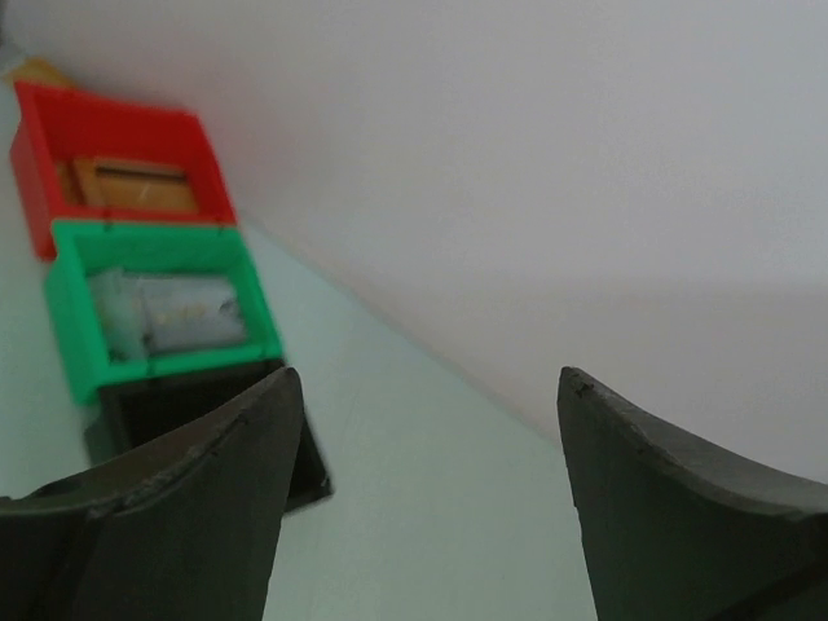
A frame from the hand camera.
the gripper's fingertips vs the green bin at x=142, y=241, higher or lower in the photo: Lower.
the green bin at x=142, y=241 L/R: Left.
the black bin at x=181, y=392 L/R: Left.
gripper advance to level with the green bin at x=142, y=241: 0.233 metres.
